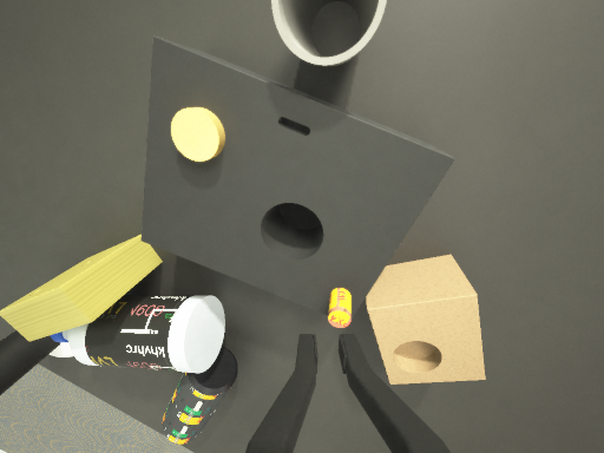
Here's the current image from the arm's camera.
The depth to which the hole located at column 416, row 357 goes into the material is 12 mm.
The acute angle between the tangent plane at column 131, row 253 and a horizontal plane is 90°.
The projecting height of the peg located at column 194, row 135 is 8 mm.
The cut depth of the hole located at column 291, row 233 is 46 mm.
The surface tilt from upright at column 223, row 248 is 90°.
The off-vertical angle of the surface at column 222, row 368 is 0°.
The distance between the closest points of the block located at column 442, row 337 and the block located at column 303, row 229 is 6 mm.
